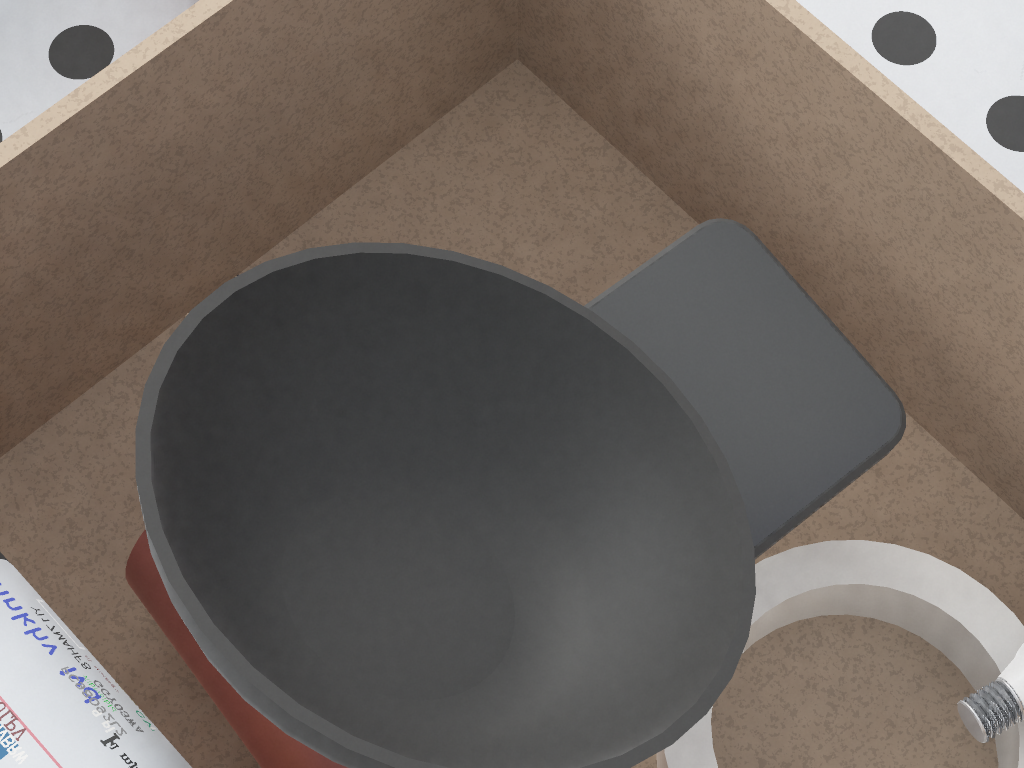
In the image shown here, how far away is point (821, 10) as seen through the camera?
0.635 metres

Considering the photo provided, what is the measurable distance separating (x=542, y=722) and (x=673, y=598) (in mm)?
40

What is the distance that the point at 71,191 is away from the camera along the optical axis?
49.9 cm

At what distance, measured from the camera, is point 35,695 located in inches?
16.10

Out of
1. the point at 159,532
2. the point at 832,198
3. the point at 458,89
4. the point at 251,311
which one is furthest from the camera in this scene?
the point at 458,89

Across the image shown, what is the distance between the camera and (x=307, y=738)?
0.384 m

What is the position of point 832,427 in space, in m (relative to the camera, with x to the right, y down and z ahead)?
(0.077, 0.010, 0.496)

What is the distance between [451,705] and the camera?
43.8 cm

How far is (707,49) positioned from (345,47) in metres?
0.095

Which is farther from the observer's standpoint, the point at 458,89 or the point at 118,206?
the point at 458,89

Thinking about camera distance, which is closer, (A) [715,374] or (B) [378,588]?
(B) [378,588]

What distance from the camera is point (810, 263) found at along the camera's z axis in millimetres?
561

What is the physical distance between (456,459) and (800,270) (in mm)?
139

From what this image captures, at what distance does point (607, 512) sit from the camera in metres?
0.469

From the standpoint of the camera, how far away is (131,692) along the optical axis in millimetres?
539

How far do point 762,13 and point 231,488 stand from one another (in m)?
0.172

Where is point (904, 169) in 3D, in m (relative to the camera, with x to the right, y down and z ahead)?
(0.093, -0.051, 0.492)
